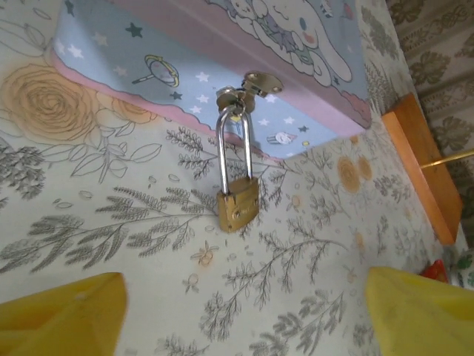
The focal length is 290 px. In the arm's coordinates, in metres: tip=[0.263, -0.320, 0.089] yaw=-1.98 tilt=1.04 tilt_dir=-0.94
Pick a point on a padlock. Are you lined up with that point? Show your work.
Padlock: pixel (237, 211)
Spot straight below the gripper: (153, 289)
Offset right in the image ≈ 0.039 m
Offset up in the image ≈ 0.043 m
Image right, in the arm's axes = (cos(yaw), sin(yaw)) = (cos(-1.98), sin(-1.98)) = (-0.398, -0.917)
Image up, in the arm's axes = (-sin(yaw), cos(yaw)) = (0.917, -0.398)
Move = offset right · image right + offset up · image up = 0.039 · (-0.398, -0.917) + 0.043 · (0.917, -0.398) = (0.024, -0.053) m
Target = tip + move = (0.263, -0.320) + (0.024, -0.053) = (0.287, -0.373) m
Distance to move = √(0.024² + (-0.053)²) = 0.058 m
Lined up (within 0.02 m)? 0.058 ≥ 0.02, so no
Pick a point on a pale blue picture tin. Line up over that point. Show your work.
Pale blue picture tin: pixel (149, 74)
Spot straight below the gripper: (153, 289)
Offset right in the image ≈ -0.029 m
Offset up in the image ≈ 0.094 m
Image right, in the arm's axes = (cos(yaw), sin(yaw)) = (cos(-1.98), sin(-1.98)) = (-0.398, -0.917)
Image up, in the arm's axes = (-sin(yaw), cos(yaw)) = (0.917, -0.398)
Move = offset right · image right + offset up · image up = -0.029 · (-0.398, -0.917) + 0.094 · (0.917, -0.398) = (0.098, -0.011) m
Target = tip + move = (0.263, -0.320) + (0.098, -0.011) = (0.361, -0.331) m
Distance to move = √(0.098² + (-0.011)²) = 0.099 m
Already lined up (within 0.02 m)? 0.099 ≥ 0.02, so no
